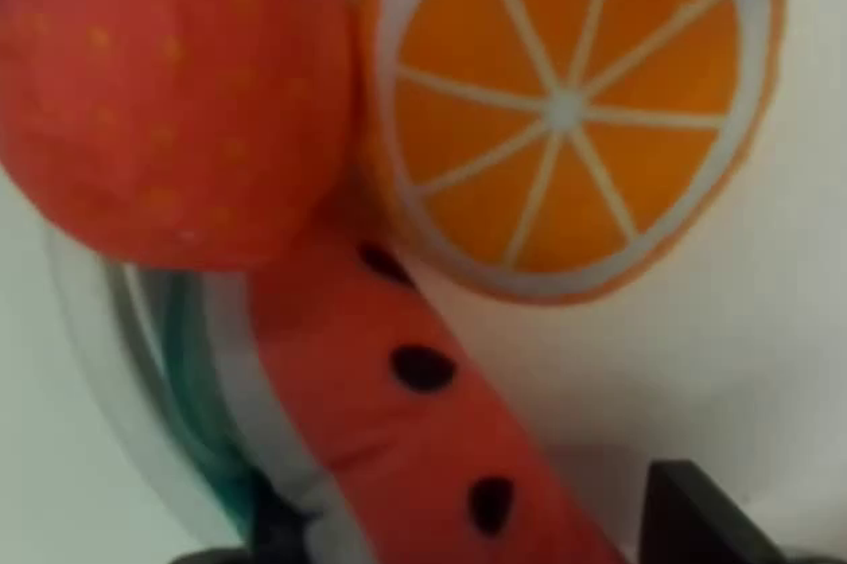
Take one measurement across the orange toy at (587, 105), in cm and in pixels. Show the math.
True span ≈ 5.1 cm
Edge pixels: (366, 105), (766, 105)
Span in pixels = 766 - 366 = 400 px
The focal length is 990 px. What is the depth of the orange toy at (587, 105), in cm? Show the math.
Depth = focal length * true span / span in pixels = 990 * 5.1 / 400 = 12.6 cm
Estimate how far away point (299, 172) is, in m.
0.122
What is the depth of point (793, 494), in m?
0.169
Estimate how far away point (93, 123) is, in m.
0.112
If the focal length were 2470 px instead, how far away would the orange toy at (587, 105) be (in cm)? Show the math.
Depth = focal length * true span / span in pixels = 2470 * 5.1 / 400 = 31.5 cm
